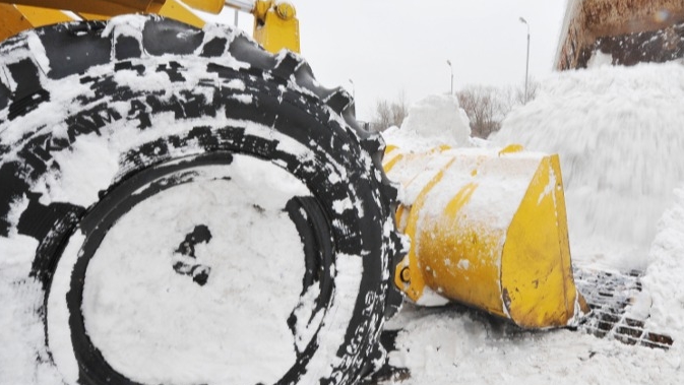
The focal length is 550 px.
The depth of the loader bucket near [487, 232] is 358 cm.
